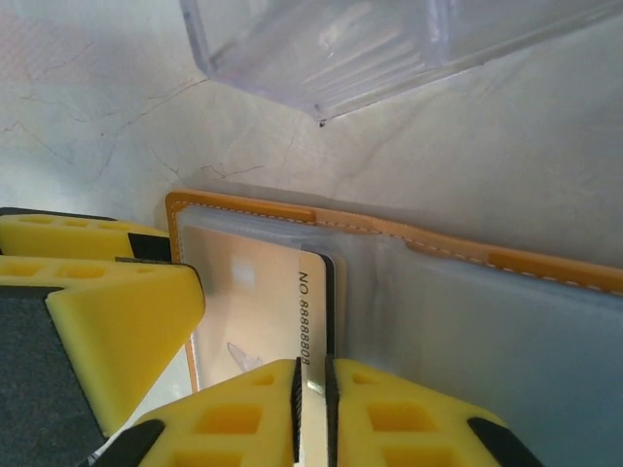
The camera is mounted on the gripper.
Query: If this photo were rotated a quarter turn anticlockwise, which part would the orange card holder at x=438, y=251 end up in, bottom or top?
Result: top
Query: Starting at the middle of the photo, does the path to the orange card holder at x=438, y=251 head away from or towards the right border?
Result: towards
